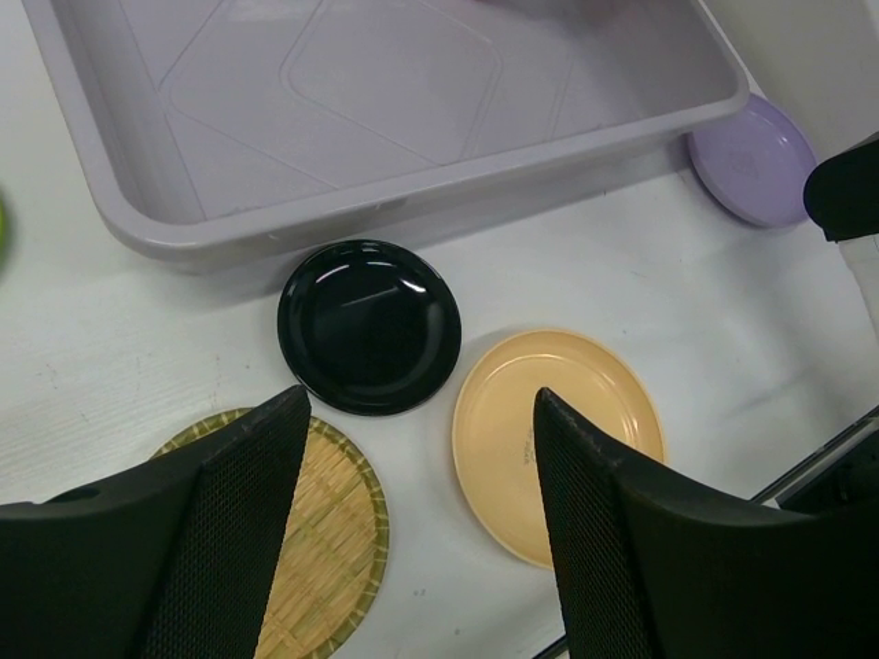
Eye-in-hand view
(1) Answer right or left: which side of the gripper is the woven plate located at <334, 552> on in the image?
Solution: left
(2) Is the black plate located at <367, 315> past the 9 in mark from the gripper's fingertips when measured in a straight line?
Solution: yes
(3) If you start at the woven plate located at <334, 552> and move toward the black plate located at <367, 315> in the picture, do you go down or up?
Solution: up
